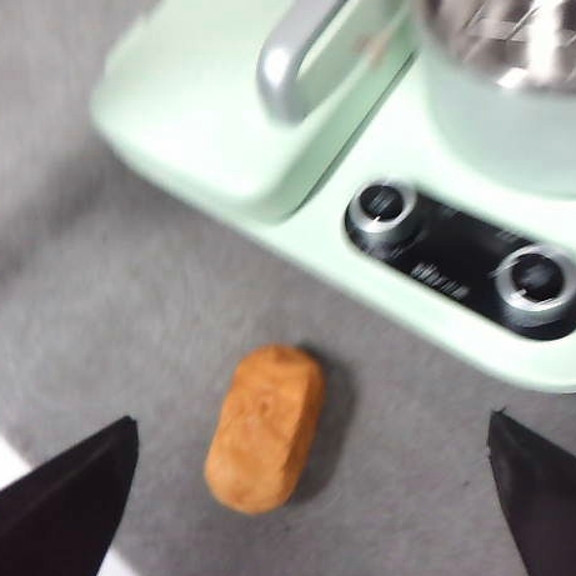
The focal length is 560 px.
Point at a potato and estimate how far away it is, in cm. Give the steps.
Position in the image: (275, 394)
Edges: (240, 511), (290, 347)
Apparent size = √((290 - 240)² + (511 - 347)²) = 171 px
True size ≈ 9.1 cm
Depth = focal length · true size / apparent size = 560 · 9.1 / 171 = 29.8 cm
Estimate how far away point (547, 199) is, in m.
0.289
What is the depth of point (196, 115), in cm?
33.2
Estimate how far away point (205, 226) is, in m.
0.411
